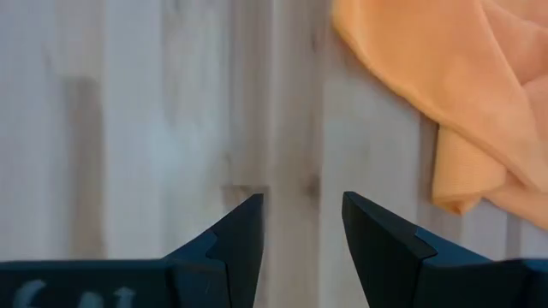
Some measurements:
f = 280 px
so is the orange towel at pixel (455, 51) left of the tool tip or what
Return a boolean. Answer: false
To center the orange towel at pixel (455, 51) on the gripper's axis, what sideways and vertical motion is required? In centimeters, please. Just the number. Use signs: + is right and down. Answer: (13.4, -6.0)
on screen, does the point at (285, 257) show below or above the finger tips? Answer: below
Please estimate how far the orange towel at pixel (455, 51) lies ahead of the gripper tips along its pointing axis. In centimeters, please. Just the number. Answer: 14.1
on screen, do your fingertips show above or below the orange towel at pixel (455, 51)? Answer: below
